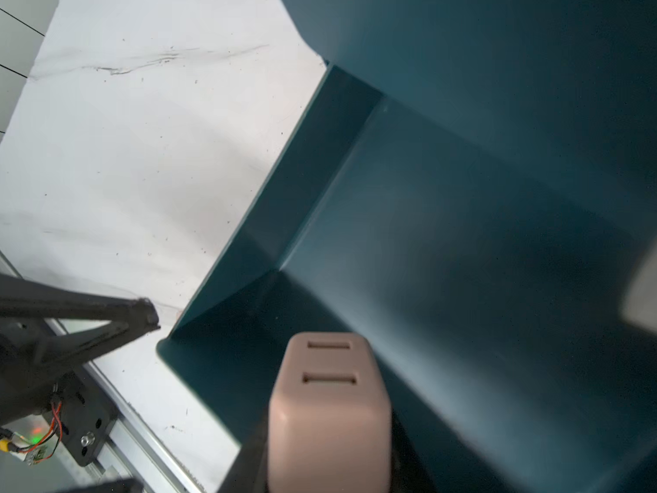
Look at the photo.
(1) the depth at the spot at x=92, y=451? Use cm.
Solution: Close to 30.0 centimetres.
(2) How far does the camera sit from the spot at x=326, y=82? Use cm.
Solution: It's 11.7 centimetres away.
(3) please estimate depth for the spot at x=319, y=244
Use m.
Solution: Depth: 0.184 metres.
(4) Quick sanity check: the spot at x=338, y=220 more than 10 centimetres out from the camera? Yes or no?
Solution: Yes
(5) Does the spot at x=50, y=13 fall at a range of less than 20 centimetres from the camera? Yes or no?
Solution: No
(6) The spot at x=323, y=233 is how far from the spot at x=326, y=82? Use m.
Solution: It's about 0.085 metres.
